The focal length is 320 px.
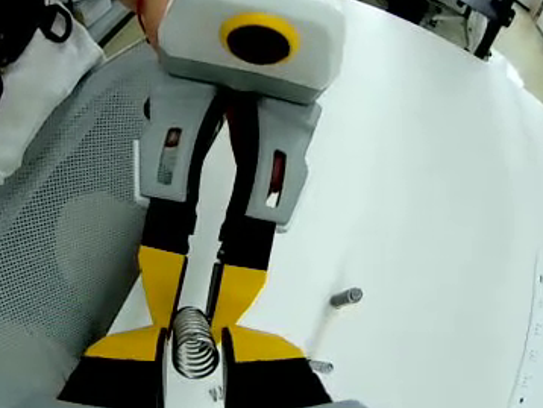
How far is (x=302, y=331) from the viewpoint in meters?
0.328

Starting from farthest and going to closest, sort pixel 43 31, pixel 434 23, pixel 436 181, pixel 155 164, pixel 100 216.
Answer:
pixel 434 23 → pixel 436 181 → pixel 100 216 → pixel 43 31 → pixel 155 164

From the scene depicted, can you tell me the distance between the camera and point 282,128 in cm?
15.2

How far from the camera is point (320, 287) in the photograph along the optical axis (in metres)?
0.351

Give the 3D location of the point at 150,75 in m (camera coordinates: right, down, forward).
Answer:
(-0.124, -0.138, 0.304)

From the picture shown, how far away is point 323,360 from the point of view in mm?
319

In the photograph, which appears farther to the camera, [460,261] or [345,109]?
[345,109]

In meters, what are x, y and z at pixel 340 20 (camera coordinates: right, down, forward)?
(0.028, -0.063, 0.098)

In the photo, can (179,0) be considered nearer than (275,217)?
Yes

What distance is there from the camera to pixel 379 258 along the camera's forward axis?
37.4cm

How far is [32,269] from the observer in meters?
0.242

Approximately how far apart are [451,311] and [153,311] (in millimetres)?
381

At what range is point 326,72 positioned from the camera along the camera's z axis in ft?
0.396

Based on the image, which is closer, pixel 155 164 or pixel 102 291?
pixel 155 164

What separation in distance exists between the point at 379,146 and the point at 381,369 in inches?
11.58

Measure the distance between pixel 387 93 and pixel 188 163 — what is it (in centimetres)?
45.2

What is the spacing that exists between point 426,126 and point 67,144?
508 millimetres

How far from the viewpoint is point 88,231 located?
0.298 metres

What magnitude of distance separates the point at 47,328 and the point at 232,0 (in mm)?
331

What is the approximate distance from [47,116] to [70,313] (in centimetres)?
20.8

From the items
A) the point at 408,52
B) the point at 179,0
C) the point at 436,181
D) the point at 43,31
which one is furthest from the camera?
the point at 408,52

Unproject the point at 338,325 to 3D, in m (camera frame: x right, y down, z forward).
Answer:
(0.080, 0.134, 0.336)

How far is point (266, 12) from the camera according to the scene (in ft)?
0.300
